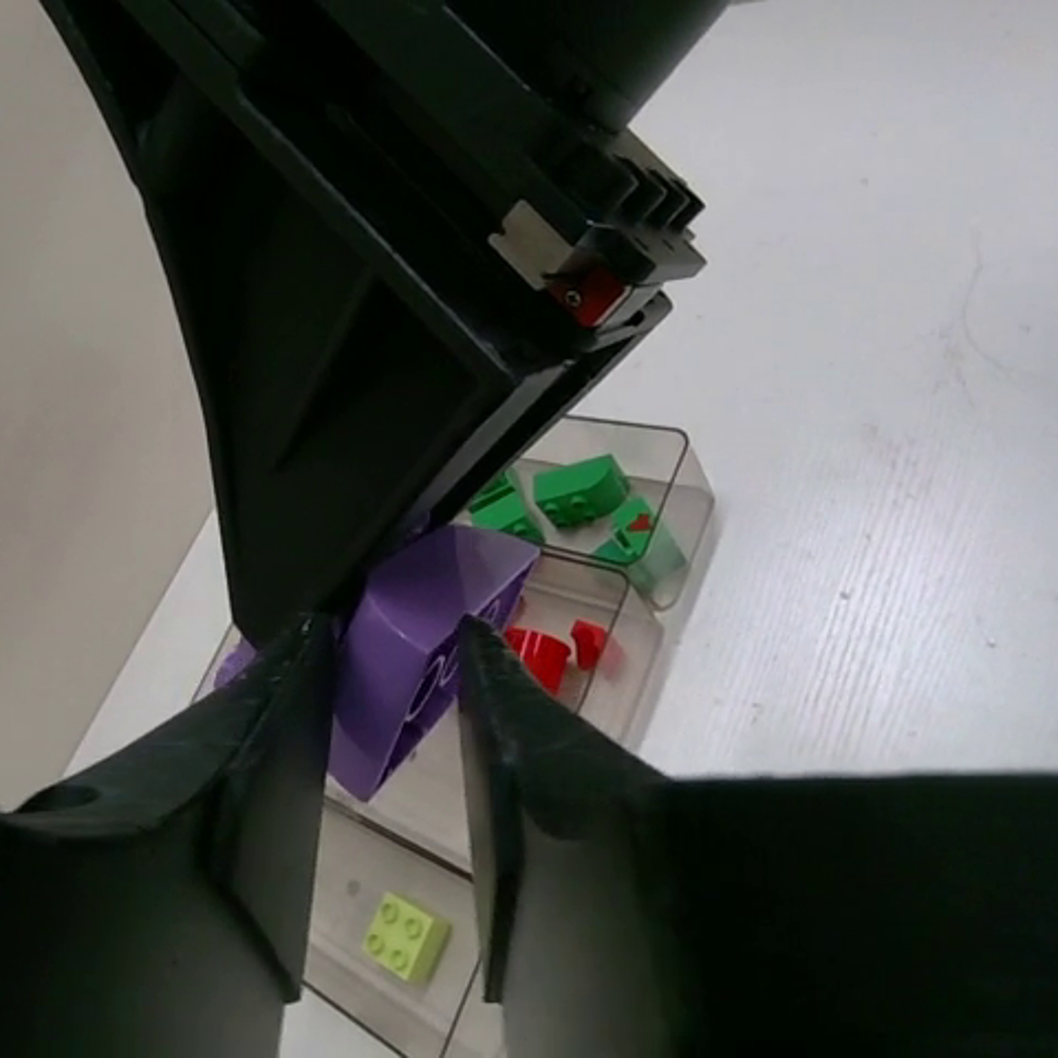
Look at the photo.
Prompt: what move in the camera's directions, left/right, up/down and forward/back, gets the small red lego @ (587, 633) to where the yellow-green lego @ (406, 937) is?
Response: 9.1cm left; 14.9cm down; 1.1cm back

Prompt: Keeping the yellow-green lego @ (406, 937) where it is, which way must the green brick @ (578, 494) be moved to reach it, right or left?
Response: Left

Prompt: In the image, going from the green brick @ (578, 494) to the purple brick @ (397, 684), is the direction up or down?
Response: Down

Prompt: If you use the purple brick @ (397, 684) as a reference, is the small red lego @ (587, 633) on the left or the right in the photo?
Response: Right

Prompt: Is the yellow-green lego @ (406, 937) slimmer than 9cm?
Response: Yep

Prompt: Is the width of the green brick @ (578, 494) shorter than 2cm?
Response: Nope

